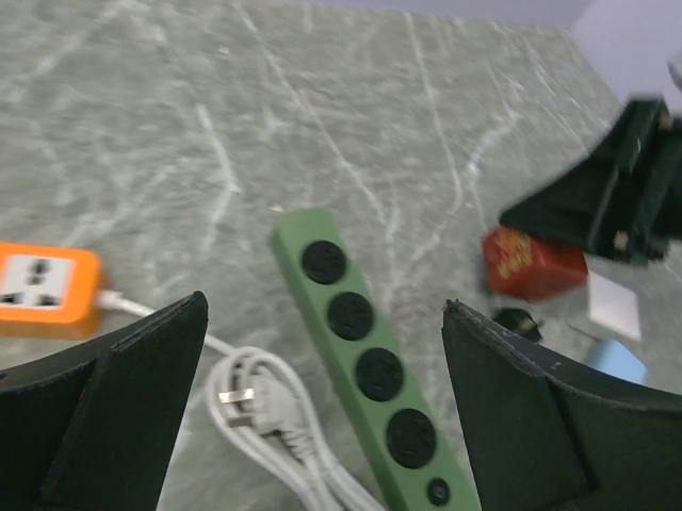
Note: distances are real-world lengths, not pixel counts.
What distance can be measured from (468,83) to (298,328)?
410 millimetres

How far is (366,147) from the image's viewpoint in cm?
42.4

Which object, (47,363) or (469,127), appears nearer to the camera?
(47,363)

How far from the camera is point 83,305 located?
0.25m

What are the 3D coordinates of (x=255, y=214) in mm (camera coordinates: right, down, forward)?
(-70, -36, 347)

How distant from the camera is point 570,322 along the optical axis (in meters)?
0.40

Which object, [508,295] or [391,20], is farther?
[391,20]

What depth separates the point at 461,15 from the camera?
61.5 centimetres

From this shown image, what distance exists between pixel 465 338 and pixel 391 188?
0.30m

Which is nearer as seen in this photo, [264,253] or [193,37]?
[264,253]

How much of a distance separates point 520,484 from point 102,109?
39.5 centimetres

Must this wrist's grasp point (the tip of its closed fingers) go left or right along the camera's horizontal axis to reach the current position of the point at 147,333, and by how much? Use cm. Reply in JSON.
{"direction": "left", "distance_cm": 4.3}

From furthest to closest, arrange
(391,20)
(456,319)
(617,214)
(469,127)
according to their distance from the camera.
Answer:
(391,20) → (469,127) → (617,214) → (456,319)

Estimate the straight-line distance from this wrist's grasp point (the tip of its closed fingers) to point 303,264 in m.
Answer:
0.16

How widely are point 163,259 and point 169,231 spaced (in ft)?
0.08

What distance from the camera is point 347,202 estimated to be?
38.3 cm

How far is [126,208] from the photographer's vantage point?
31.5 centimetres

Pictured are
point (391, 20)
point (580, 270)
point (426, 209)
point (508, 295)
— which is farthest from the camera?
point (391, 20)

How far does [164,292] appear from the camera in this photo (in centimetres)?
29.4

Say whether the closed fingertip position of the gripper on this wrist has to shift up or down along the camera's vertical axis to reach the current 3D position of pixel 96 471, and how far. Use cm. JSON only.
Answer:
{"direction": "down", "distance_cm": 2.5}

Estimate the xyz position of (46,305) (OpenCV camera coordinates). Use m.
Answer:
(-0.170, 0.027, 0.240)

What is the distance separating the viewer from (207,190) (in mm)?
344

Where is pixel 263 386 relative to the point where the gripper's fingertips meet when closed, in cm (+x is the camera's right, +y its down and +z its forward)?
(-3.9, 5.9, 10.0)

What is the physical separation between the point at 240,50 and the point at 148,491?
0.43 meters

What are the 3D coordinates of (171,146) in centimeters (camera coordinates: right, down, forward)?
(-14.3, -9.5, 35.3)

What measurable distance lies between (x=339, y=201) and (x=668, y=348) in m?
0.37

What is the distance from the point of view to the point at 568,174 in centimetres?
29.8
